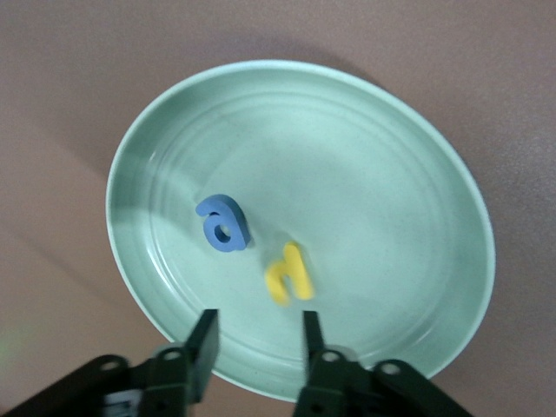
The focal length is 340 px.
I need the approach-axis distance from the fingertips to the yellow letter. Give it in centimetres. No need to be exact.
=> Roughly 3 cm.
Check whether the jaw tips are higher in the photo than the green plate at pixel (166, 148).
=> No.
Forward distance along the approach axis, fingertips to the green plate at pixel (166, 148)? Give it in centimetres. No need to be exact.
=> The green plate: 2 cm.
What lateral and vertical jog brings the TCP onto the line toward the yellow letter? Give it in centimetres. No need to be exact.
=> The move is 2 cm to the right and 2 cm up.
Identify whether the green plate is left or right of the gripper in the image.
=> Left for the green plate.
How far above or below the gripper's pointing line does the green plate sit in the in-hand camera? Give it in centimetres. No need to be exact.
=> Shift 9 cm up to line up.
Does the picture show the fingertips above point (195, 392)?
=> Yes.
